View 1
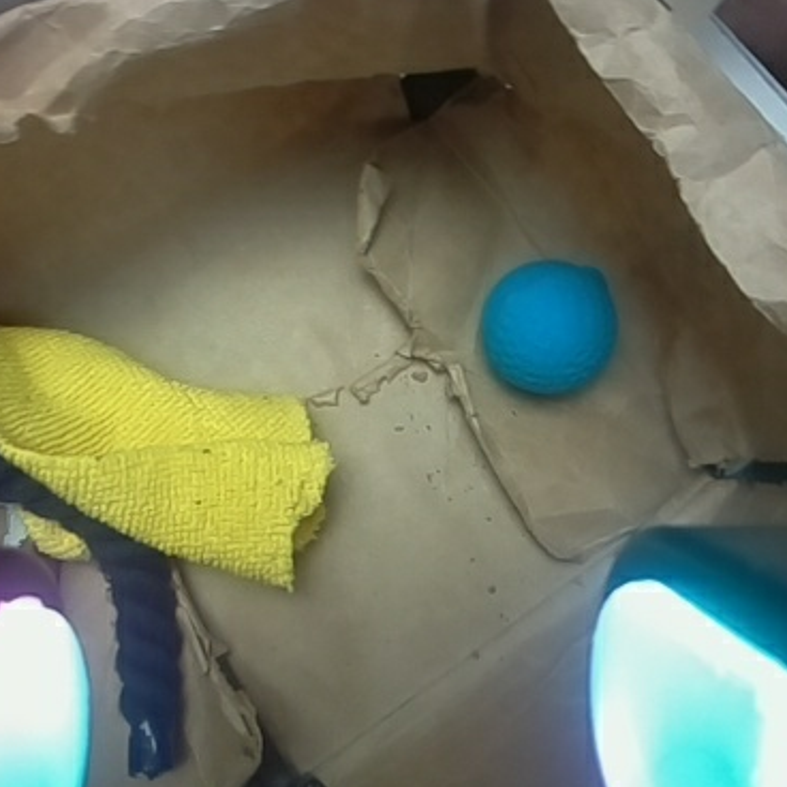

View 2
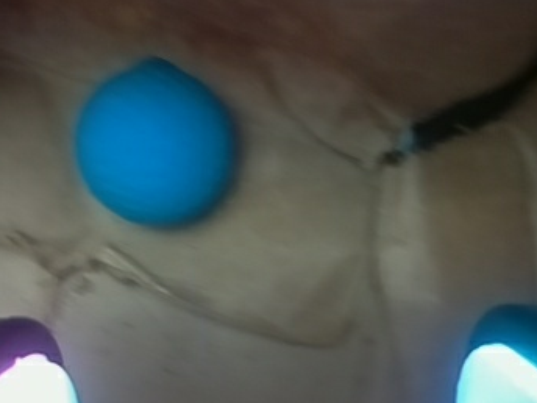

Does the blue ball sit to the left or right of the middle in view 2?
left
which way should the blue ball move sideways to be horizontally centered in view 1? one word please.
left
